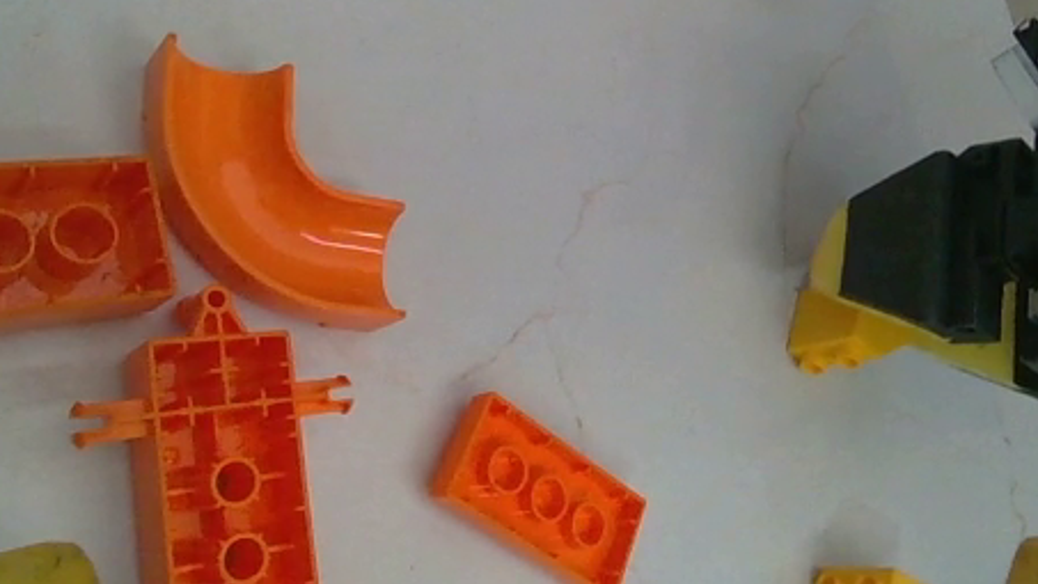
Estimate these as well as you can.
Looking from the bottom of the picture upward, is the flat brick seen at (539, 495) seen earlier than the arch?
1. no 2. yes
2
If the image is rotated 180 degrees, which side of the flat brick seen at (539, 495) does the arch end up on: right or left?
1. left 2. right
2
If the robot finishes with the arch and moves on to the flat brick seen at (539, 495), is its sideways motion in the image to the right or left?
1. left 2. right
2
